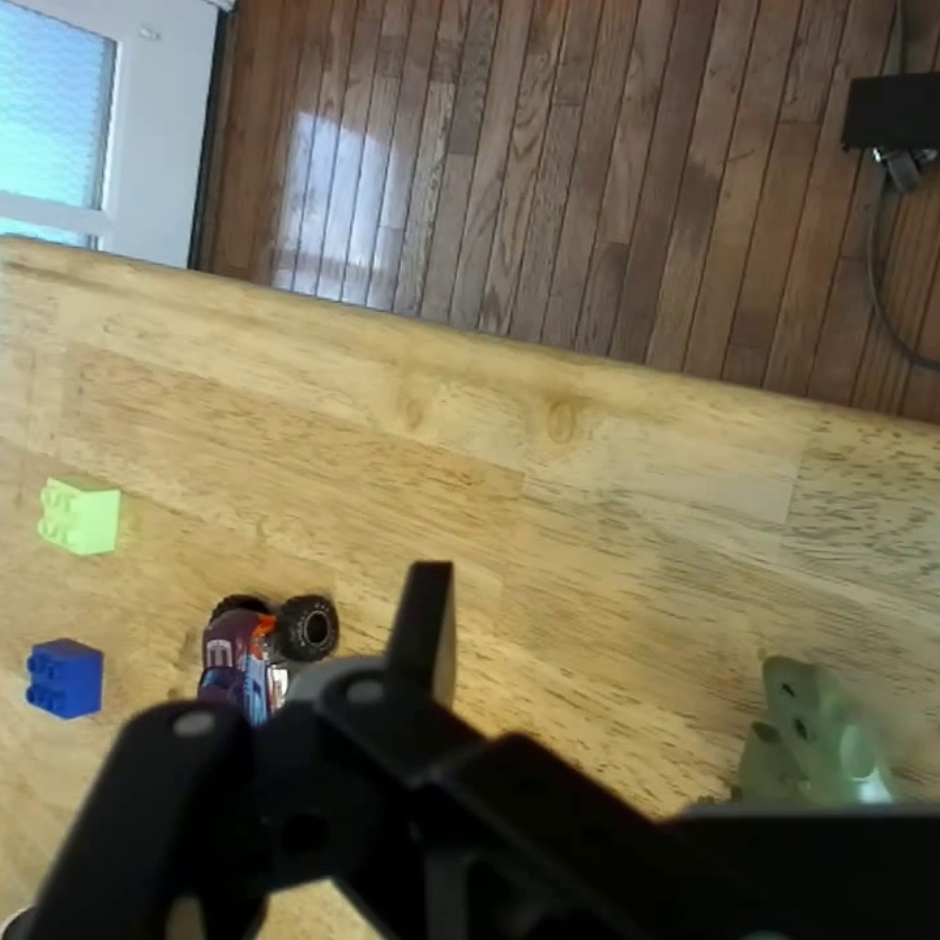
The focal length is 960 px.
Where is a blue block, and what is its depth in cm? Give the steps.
Position in the image: (67, 663)
Endpoints: (62, 718), (65, 639)
Apparent span = √((65 - 62)² + (718 - 639)²) = 79 px
Physical span ≈ 4.0 cm
Distance from the camera = focal length · physical span / apparent span = 960 · 4.0 / 79 = 48.6 cm
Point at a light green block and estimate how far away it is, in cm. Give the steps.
Position in the image: (78, 500)
Endpoints: (42, 512), (118, 520)
Apparent span = √((118 - 42)² + (520 - 512)²) = 76 px
Physical span ≈ 3.6 cm
Distance from the camera = focal length · physical span / apparent span = 960 · 3.6 / 76 = 45.5 cm
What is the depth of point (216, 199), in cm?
179.7
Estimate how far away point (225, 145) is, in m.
1.778
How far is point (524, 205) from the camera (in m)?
1.432
